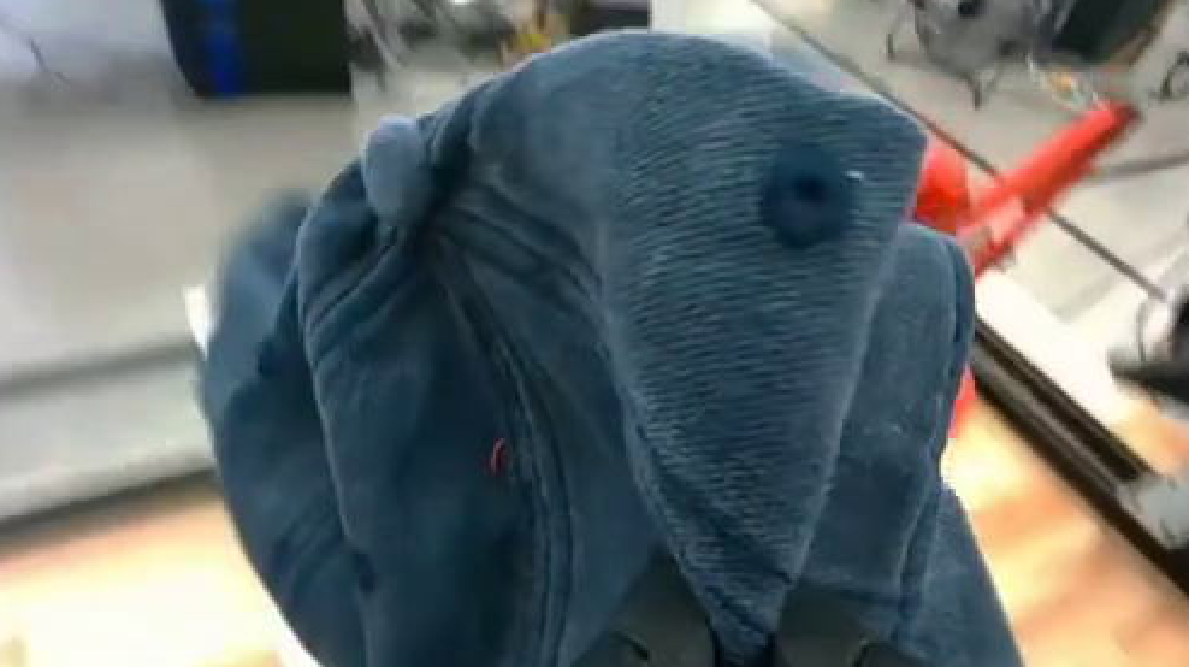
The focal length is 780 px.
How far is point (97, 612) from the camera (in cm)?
44.1
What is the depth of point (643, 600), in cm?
8.5
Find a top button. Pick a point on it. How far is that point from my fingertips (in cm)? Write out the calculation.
Where the fingertips would meet: pixel (726, 570), depth: about 11.0 cm
Top button: pixel (805, 201), depth: about 8.4 cm
Ahead = object depth - fingertip depth = 8.4 - 11.0 = -2.6 cm
Right of the fingertips: about 0.6 cm
Down from the fingertips: about -4.4 cm
Total distance = sqrt(ahead^2 + right^2 + down^2) = sqrt((-2.6)^2 + 0.6^2 + (-4.4)^2) = 5.1 cm
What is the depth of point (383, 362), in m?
0.117
